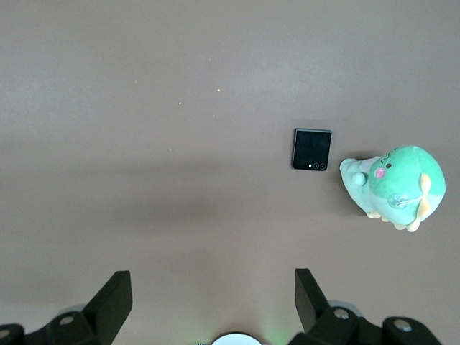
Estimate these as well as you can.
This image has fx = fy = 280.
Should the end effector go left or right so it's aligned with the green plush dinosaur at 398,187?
Right
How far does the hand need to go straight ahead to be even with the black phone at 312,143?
~40.4 cm
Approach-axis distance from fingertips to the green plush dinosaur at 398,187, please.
~24.7 cm
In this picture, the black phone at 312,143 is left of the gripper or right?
Right
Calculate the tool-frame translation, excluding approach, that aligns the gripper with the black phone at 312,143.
17.6 cm right, 7.4 cm up
